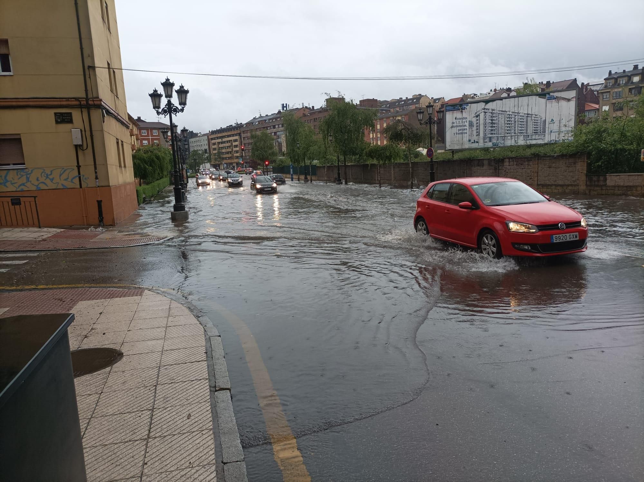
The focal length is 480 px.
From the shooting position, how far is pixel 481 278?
8.05 metres

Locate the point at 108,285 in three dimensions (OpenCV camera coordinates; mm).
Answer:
(-3721, 782, 8383)

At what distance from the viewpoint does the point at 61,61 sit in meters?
16.9

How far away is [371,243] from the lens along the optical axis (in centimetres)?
1233

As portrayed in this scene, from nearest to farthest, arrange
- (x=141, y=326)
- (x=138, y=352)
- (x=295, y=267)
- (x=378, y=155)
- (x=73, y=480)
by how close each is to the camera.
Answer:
1. (x=73, y=480)
2. (x=138, y=352)
3. (x=141, y=326)
4. (x=295, y=267)
5. (x=378, y=155)

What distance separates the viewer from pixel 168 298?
733 cm

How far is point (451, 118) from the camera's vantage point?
41062 mm

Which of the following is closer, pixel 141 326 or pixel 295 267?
pixel 141 326

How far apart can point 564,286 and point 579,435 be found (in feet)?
14.9

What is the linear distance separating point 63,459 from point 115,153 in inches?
774

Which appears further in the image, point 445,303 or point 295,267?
point 295,267

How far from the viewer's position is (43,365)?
2143mm

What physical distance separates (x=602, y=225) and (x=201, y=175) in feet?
214

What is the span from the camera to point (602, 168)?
2398 centimetres

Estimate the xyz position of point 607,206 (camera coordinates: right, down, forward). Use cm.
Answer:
(1110, -133, 1869)

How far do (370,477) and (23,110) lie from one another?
18234 millimetres

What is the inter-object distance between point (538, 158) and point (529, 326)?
79.4 feet

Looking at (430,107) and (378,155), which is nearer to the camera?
(430,107)

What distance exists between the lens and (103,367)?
466cm

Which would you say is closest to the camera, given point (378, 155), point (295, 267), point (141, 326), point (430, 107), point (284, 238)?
point (141, 326)

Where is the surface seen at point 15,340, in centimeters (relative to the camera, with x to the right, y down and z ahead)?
(-137, 44, 215)

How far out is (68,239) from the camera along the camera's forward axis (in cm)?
1415

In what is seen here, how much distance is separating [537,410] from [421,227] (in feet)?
28.3
